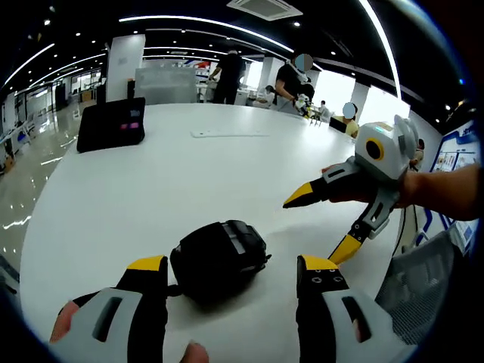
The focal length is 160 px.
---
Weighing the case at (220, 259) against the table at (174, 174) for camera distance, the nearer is the case.
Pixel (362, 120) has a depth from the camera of 149.9 inches.
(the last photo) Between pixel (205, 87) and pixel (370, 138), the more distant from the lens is pixel (205, 87).
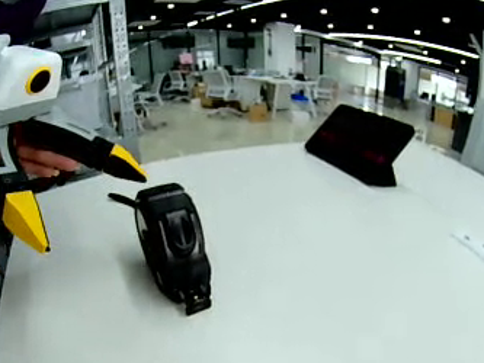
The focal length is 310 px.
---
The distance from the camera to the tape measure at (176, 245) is 9.1 inches.
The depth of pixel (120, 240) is 13.0 inches.
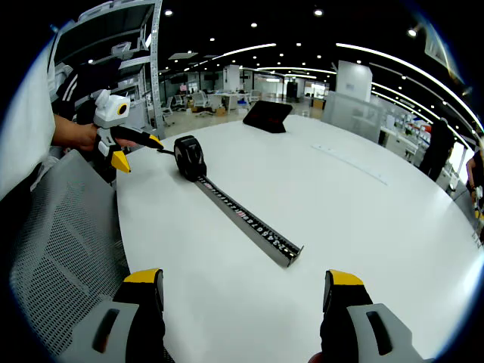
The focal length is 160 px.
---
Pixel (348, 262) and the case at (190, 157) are 12.7 inches apart.
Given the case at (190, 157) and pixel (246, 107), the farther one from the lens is pixel (246, 107).
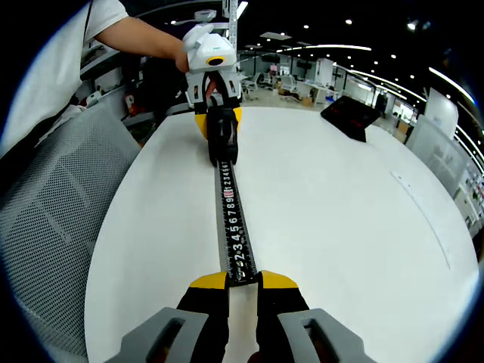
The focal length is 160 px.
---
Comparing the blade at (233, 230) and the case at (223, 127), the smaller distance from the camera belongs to the blade.
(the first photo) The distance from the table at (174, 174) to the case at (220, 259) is 9.9 inches.
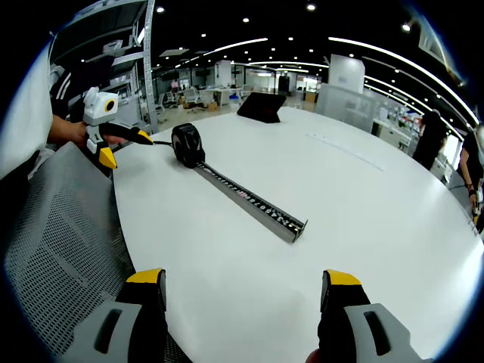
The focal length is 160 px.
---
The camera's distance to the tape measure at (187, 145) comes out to 11.5 inches.
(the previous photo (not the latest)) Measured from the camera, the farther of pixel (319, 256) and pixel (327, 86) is pixel (327, 86).
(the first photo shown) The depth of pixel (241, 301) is 5.8 inches.
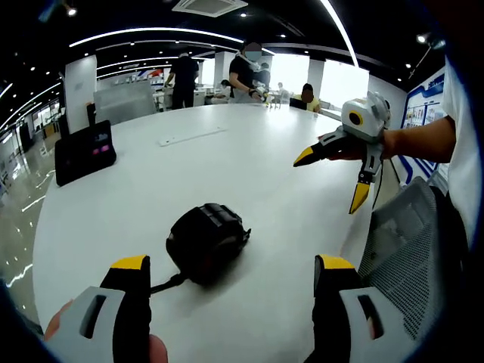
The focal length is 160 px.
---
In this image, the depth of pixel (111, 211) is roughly 9.5 inches.
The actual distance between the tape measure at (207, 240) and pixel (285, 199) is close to 8.6 inches.
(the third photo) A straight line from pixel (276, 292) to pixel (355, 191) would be 10.9 inches long.
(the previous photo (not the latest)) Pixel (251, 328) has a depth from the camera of 4.2 inches.
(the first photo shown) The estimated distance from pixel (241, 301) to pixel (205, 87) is 132.1 inches.
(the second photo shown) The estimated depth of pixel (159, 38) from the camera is 207.5 inches.
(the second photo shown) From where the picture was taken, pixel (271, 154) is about 24.6 inches away.
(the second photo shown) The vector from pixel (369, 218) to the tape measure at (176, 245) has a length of 10.9 inches.
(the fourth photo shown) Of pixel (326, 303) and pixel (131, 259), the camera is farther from pixel (131, 259).
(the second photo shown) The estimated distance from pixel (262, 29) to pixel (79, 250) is 245.4 inches.
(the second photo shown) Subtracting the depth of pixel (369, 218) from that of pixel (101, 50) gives 38.5 inches.
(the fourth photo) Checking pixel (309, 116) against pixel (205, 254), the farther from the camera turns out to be pixel (309, 116).
